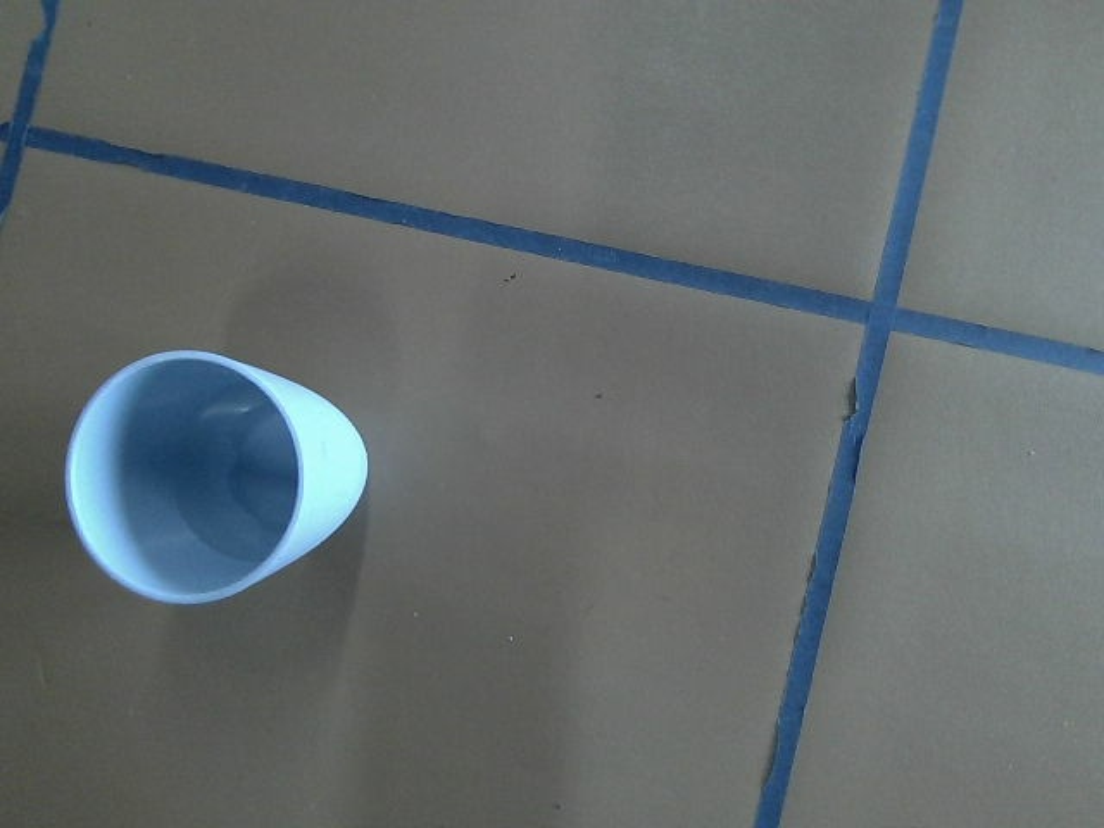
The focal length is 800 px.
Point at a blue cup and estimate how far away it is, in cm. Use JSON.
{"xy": [213, 470], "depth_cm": 32.9}
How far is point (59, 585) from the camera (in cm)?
36.0
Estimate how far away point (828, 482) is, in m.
0.339
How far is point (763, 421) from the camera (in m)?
0.341
